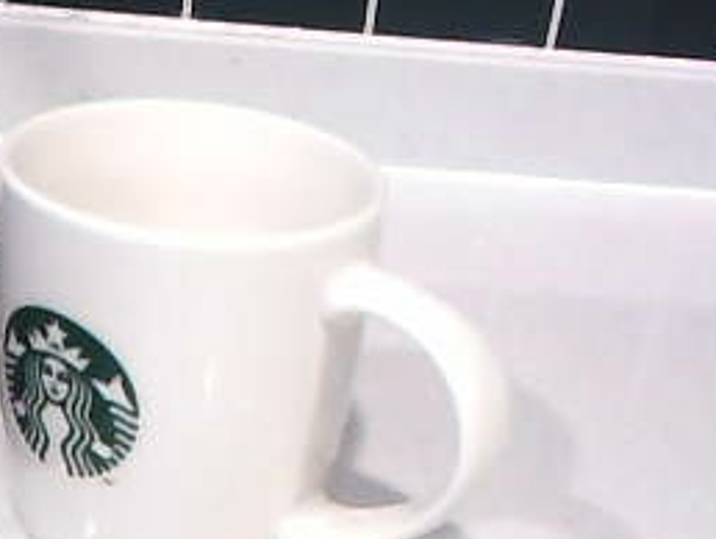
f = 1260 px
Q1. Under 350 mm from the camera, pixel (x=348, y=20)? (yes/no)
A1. no

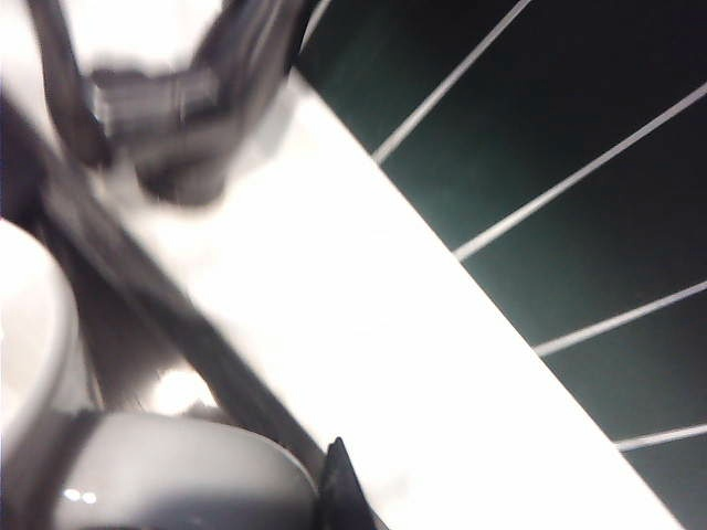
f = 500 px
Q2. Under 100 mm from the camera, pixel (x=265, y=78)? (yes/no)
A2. no

